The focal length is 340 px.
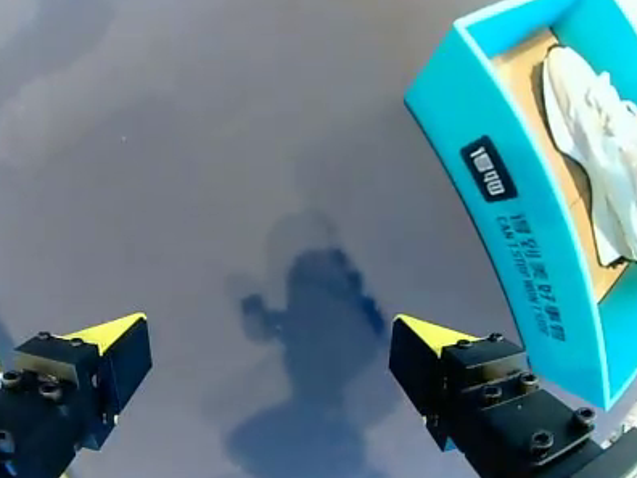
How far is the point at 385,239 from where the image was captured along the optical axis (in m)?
0.329

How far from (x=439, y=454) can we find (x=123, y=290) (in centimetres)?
41.4

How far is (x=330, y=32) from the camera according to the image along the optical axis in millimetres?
325

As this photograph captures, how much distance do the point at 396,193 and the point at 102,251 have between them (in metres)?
0.316

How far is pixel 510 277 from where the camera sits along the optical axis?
0.308 meters

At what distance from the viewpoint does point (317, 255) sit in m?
0.325

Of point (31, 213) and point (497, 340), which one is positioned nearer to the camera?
point (497, 340)

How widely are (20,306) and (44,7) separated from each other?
18.10 inches

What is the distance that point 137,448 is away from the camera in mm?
314

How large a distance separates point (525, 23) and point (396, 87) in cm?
17.2

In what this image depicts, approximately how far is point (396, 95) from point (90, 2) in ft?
1.437

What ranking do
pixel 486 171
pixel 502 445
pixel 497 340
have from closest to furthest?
pixel 502 445 < pixel 497 340 < pixel 486 171

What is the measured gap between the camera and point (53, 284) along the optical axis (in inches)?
12.11

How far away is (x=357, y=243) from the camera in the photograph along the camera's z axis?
0.327 meters

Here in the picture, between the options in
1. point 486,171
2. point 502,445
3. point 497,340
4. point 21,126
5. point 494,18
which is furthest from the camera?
point 21,126

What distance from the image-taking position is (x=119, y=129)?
0.313m

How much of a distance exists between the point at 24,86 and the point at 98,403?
19.21 inches

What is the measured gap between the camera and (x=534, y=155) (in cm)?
19.5

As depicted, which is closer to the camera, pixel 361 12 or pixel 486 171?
pixel 486 171

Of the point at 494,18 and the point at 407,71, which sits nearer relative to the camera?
the point at 494,18

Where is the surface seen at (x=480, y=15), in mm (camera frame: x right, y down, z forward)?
(127, -157, 190)

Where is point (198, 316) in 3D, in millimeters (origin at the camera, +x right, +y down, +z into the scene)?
(-117, 80, 319)

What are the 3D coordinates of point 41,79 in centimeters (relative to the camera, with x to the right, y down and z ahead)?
(-37.1, -20.7, 30.4)
